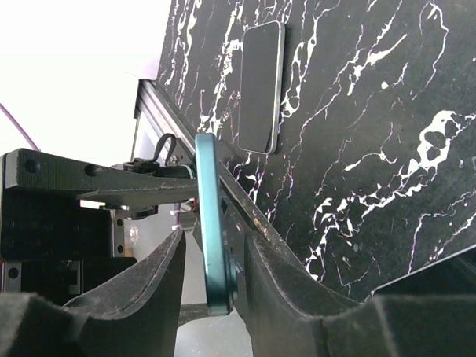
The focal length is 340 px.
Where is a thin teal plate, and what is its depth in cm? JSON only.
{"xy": [209, 196], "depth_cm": 12.2}
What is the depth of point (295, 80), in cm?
36.5
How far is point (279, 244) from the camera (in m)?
0.405
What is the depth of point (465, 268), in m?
0.229
